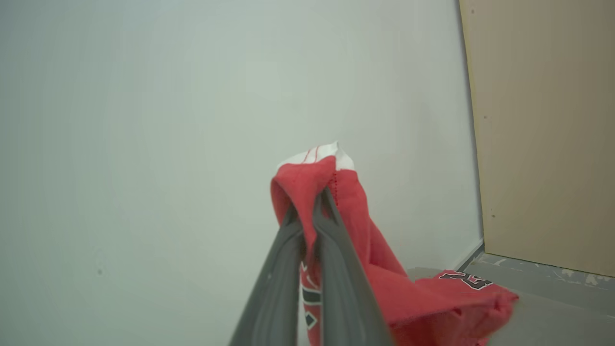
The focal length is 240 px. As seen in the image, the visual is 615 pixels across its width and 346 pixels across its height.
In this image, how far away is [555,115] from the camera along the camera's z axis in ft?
2.796

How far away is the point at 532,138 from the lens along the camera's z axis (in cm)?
95.9

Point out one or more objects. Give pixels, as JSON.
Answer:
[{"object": "red cloth", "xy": [346, 202]}]

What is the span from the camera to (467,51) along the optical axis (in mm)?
1067

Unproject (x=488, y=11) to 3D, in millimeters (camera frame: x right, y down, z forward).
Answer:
(766, -731, 932)

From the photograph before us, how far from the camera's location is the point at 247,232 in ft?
1.768

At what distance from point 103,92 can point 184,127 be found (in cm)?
14.4

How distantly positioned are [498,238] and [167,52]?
155.7cm

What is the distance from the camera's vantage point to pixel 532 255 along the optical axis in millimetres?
1055

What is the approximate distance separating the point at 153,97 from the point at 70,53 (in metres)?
0.142

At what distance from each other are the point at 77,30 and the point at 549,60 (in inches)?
54.59

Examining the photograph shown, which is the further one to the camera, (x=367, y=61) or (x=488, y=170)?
(x=488, y=170)

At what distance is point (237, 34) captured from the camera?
1.745 ft

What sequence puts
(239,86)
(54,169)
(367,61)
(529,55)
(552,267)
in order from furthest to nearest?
(552,267)
(529,55)
(367,61)
(239,86)
(54,169)

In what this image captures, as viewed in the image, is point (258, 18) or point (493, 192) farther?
point (493, 192)

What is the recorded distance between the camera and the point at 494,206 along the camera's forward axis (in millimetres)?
1150

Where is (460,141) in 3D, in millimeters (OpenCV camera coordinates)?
(743, -205, 1116)

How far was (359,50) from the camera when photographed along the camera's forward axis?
29.57 inches
